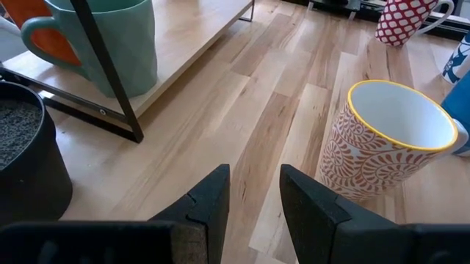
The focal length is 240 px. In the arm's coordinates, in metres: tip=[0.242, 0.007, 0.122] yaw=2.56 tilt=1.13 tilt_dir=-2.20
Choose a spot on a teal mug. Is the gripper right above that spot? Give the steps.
Teal mug: pixel (110, 37)
Where the gripper would land: below the image
Error right in the image ≈ -0.122 m
Error up in the image ≈ 0.147 m
Image right, in the arm's axes = (cos(yaw), sin(yaw)) = (cos(2.56), sin(2.56)) = (-0.836, 0.549)
Image up, in the arm's axes = (-sin(yaw), cos(yaw)) = (-0.549, -0.836)
Move = error right × image right + error up × image up = -0.122 × (-0.836, 0.549) + 0.147 × (-0.549, -0.836) = (0.021, -0.190) m
Goal = tip + move = (0.242, 0.007) + (0.021, -0.190) = (0.263, -0.183) m
Length of the move = √(0.021² + (-0.190)²) = 0.191 m
Lined up (within 0.02 m)? 0.191 ≥ 0.02, so no
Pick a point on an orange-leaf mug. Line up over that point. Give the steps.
Orange-leaf mug: pixel (382, 139)
Where the gripper would land: below the image
Error right in the image ≈ 0.102 m
Error up in the image ≈ 0.059 m
Image right, in the arm's axes = (cos(yaw), sin(yaw)) = (cos(2.56), sin(2.56)) = (-0.836, 0.549)
Image up, in the arm's axes = (-sin(yaw), cos(yaw)) = (-0.549, -0.836)
Move = error right × image right + error up × image up = 0.102 × (-0.836, 0.549) + 0.059 × (-0.549, -0.836) = (-0.118, 0.007) m
Goal = tip + move = (0.242, 0.007) + (-0.118, 0.007) = (0.124, 0.014) m
Length of the move = √((-0.118)² + 0.007²) = 0.118 m
Lined up before the move (within 0.02 m)? 0.118 ≥ 0.02, so no
